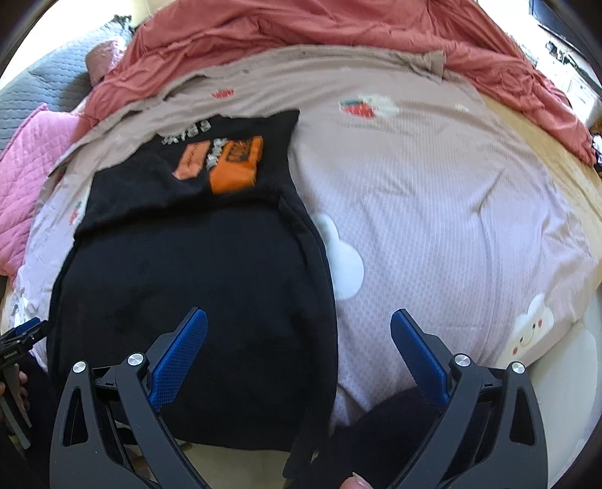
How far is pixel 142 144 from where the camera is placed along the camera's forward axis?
335 millimetres

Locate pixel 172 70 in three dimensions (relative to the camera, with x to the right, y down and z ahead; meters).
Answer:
(-0.356, -0.496, 0.431)

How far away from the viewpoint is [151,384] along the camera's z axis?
0.186ft

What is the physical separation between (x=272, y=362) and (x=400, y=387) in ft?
0.340

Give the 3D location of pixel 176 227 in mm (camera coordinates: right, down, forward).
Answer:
(-137, -23, 231)

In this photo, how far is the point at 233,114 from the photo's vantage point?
0.351 meters

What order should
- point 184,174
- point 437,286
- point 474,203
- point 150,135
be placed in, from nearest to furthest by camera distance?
1. point 437,286
2. point 474,203
3. point 184,174
4. point 150,135

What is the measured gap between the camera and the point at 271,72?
413 mm

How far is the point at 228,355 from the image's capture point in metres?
0.162

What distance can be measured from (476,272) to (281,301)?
18.3 centimetres

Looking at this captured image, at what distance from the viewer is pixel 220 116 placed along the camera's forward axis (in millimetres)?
339

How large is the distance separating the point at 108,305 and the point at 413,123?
1.537 ft

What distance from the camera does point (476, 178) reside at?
22.6cm

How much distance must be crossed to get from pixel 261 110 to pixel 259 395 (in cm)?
39.9

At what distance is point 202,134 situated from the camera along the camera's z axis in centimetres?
32.1

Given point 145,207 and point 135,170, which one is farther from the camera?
point 135,170

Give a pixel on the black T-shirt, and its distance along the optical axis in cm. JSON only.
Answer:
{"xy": [188, 271], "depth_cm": 19.8}

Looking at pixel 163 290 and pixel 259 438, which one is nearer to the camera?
pixel 259 438

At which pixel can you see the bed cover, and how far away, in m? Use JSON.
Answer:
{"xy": [452, 210], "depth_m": 0.206}
